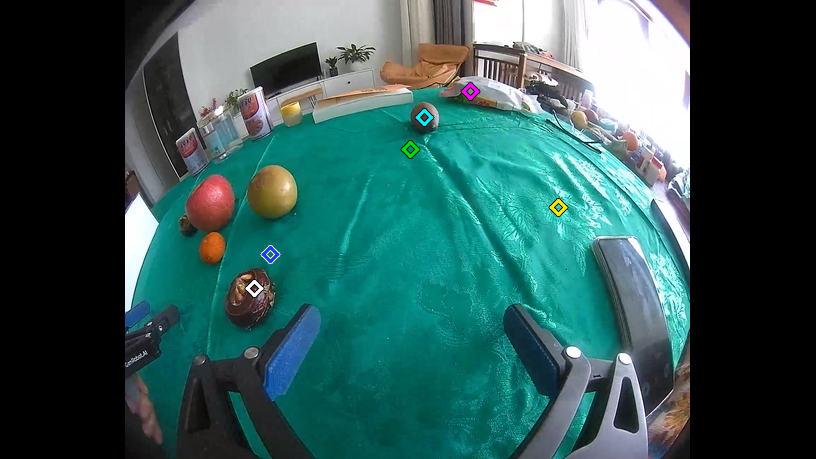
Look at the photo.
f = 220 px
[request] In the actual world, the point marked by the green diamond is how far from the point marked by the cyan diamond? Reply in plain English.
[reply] Roughly 2.2 inches in a straight line.
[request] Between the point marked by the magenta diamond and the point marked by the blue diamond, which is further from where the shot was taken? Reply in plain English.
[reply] It's the point marked by the magenta diamond.
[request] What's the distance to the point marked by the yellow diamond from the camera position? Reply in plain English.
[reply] It's 6.8 inches away.
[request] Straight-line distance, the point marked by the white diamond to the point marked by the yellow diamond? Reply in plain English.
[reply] Approximately 10.2 inches.
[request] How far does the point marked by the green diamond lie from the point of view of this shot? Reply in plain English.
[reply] Around 9.7 inches.
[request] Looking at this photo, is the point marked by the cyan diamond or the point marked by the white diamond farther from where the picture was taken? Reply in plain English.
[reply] The point marked by the cyan diamond, it's more distant.
